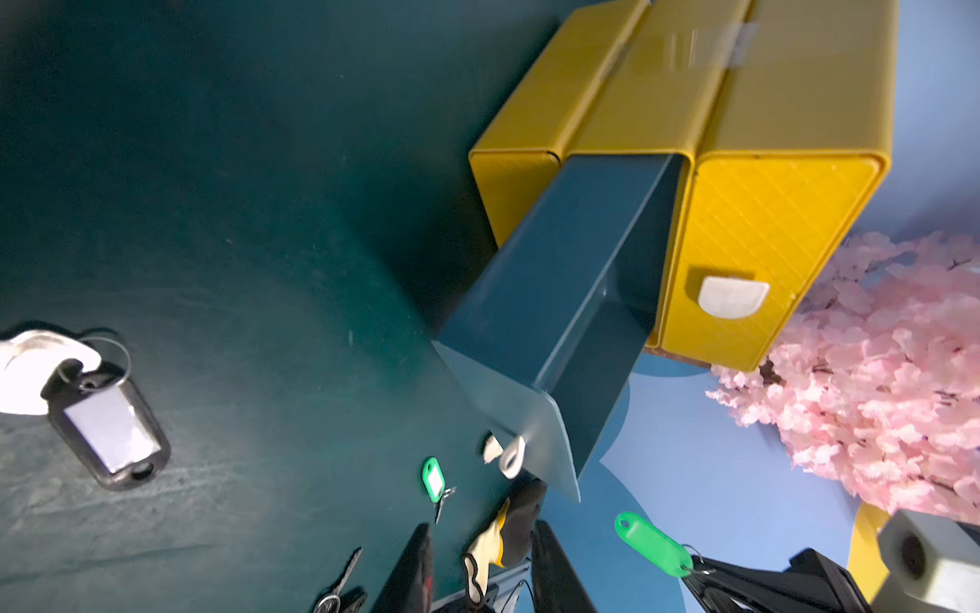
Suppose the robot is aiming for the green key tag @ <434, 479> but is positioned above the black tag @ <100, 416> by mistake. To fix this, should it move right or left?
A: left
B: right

B: right

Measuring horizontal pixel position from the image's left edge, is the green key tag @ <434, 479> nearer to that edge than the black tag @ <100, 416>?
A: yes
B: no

B: no

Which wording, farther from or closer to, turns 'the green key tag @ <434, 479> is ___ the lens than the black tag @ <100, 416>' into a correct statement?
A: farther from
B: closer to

A: farther from

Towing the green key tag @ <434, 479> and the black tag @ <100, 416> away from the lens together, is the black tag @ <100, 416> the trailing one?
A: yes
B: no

A: yes

